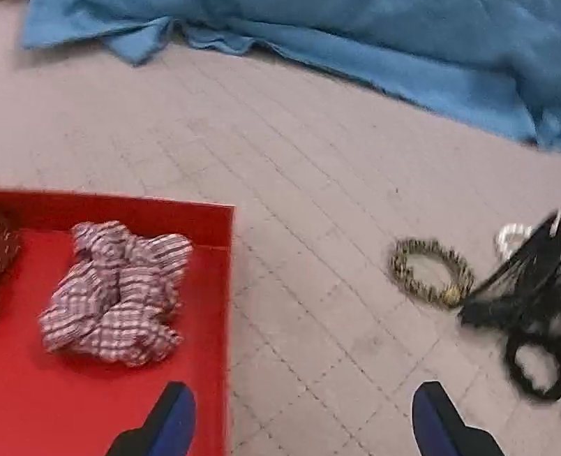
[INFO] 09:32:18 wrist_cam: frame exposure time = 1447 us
Prompt: Range to the spot at pixel (547, 19) (inches)? Answer in JSON.
Response: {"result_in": 17.3}

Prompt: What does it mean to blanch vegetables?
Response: Boil briefly, then chill in ice water.

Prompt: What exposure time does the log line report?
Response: The log line reports an exposure time of 1447 us.

Prompt: Which lies at a shorter distance from the camera: the spot at pixel (474, 178) or the spot at pixel (350, 343)? Answer in JSON.
Response: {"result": "spot at pixel (350, 343)"}

Prompt: Checking: how far is the red-and-white checked scrunchie at (118, 295) from my camera right now (inches)? Answer in JSON.
Response: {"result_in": 8.2}

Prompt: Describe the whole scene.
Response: A red open-topped tray on the left holds a bunched checked fabric item and part of something brown at the edge. On the pale surface to the right are a speckled ring-shaped band, a white beaded-looking loop, and some black items. A blue cloth lies along the top, and two dark gripper tips show at the bottom.

Prompt: Which one is more distant from the lens: the spot at pixel (555, 79) or the spot at pixel (449, 420)? Answer in JSON.
Response: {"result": "spot at pixel (555, 79)"}

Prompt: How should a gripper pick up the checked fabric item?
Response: Pinch a bunched fold of the fabric gently and lift it straight up so it clears the sides around it.

